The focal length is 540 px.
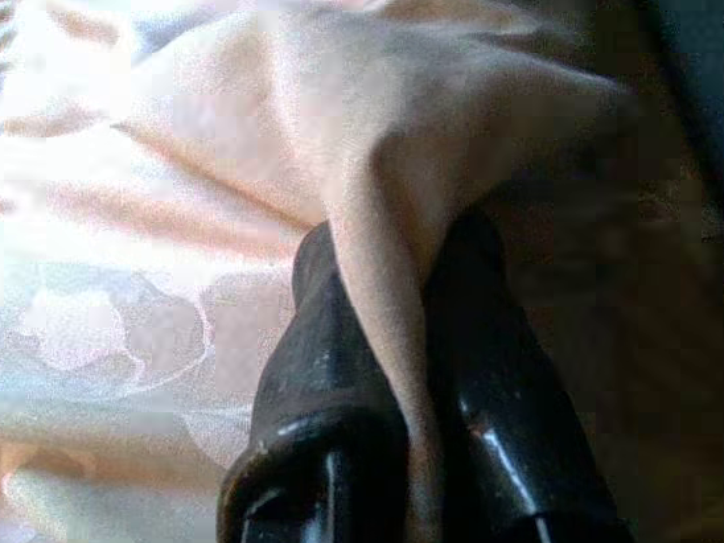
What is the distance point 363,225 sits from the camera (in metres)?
0.058

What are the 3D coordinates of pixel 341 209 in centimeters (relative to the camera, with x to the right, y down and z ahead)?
(-0.2, -0.7, 5.9)

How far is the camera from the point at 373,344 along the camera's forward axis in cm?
5.6

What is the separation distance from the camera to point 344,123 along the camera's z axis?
6.4 cm

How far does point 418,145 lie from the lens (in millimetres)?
61

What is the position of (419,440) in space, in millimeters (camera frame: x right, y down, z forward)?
(6, 17, 55)

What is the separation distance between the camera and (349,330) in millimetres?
56

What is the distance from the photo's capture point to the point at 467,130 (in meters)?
0.066

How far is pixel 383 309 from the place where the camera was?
56mm

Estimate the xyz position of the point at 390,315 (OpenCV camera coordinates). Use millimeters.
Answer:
(3, 5, 56)

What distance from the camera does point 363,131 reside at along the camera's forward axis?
62 millimetres

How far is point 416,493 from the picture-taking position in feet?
0.183

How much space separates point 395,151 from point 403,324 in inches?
0.76
